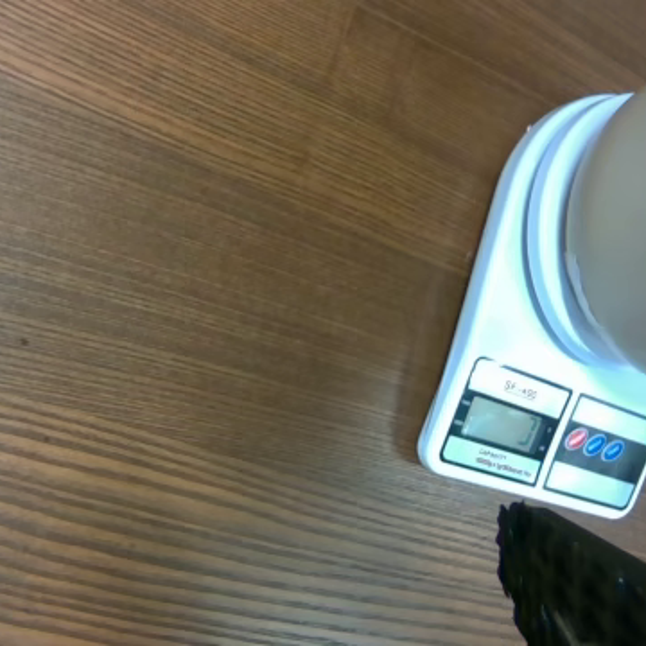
**Measure the sideways offset of the display at pixel (508, 426) from the jaws. A rough figure will do.**
right 0.13 m

**How far ahead of your fingertips is the display at pixel (508, 426), counting only the way the gripper faces? A rough figure will do.**
roughly 0.17 m

